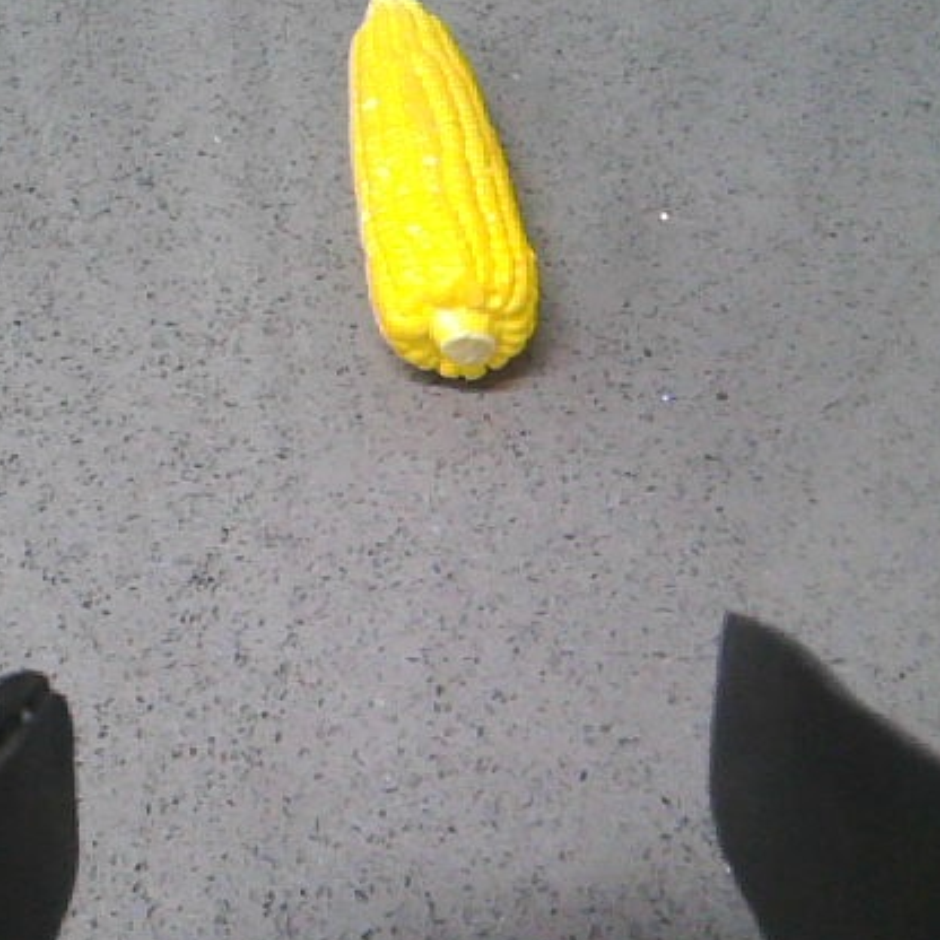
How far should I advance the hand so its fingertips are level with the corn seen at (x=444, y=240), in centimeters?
22.1 cm.
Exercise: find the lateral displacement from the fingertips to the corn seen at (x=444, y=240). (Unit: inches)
0.5 in to the right.
